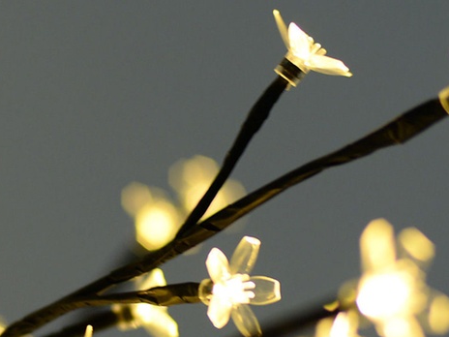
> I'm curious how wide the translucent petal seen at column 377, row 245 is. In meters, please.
0.008
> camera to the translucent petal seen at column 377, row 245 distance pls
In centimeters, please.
25.5
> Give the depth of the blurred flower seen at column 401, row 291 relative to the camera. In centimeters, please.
25.4
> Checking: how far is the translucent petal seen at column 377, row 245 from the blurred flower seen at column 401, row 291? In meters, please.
0.012
